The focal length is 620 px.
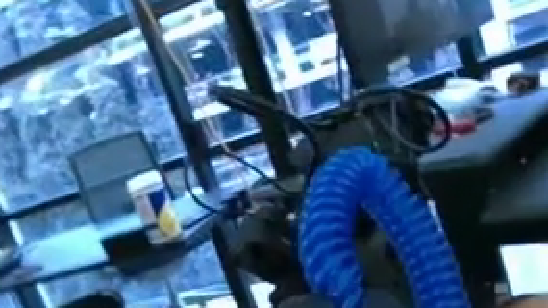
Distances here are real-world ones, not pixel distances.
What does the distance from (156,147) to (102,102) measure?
1.345 feet

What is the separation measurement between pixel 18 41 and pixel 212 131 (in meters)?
1.27

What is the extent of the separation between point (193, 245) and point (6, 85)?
236.3 cm

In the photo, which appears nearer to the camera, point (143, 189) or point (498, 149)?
point (498, 149)

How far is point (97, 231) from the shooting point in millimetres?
2481

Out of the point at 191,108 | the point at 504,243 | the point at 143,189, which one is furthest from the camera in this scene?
the point at 191,108

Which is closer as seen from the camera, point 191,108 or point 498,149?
point 498,149

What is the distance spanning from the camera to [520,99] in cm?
113.9

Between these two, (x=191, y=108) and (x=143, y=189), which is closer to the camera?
(x=143, y=189)

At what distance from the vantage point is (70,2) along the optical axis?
3585 mm

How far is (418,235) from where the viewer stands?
0.395 ft

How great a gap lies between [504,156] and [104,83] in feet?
10.09

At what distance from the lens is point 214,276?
11.188 feet

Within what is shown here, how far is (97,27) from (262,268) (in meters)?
3.37

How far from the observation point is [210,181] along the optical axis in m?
3.58

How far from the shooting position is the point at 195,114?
3.54 metres

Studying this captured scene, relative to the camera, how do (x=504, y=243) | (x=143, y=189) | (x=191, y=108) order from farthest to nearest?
(x=191, y=108) → (x=143, y=189) → (x=504, y=243)

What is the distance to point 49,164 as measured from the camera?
150.03 inches

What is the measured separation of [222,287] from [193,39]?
136.3 centimetres

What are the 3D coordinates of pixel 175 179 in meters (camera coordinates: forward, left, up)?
(3.636, 0.568, -0.158)

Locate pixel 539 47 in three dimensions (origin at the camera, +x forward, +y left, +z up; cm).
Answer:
(308.2, -130.3, 51.8)

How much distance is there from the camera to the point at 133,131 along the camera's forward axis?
3472 millimetres

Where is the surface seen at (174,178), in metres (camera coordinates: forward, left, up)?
(3.643, 0.580, -0.147)
